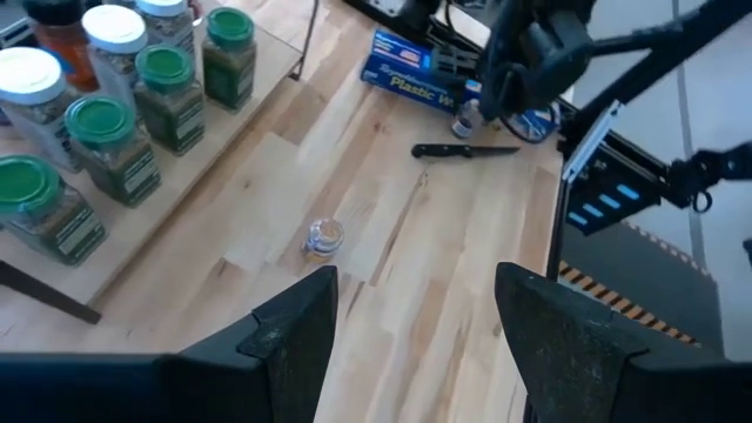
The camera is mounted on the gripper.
To come in line with the gripper, the white-capped jar at 38,95 has to travel across the image to the right.
For it to be horizontally centred in the picture, the green-capped jar at 113,146 would have to travel to the right.
